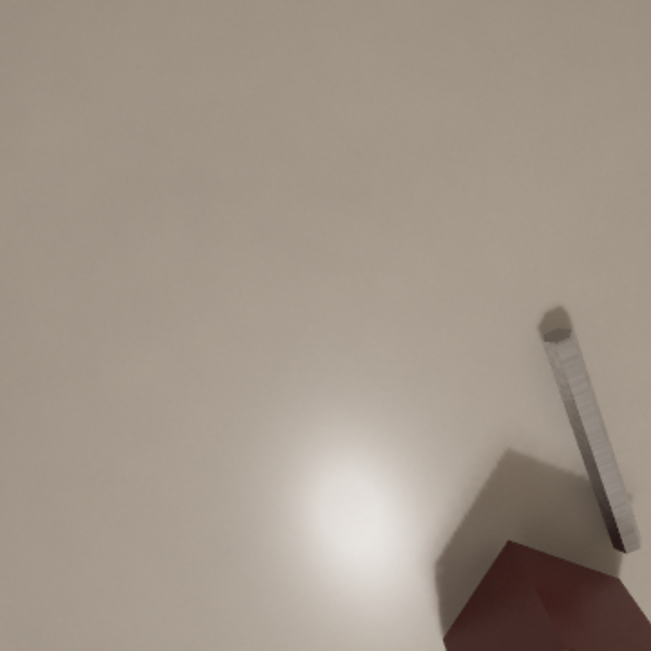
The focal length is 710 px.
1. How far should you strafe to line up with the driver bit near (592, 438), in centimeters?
That's 8.3 cm right.
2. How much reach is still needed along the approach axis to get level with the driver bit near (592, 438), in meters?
0.098 m or so.
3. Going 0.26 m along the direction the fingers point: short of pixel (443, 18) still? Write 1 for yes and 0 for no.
0
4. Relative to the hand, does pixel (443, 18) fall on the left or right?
Right, no doubt.
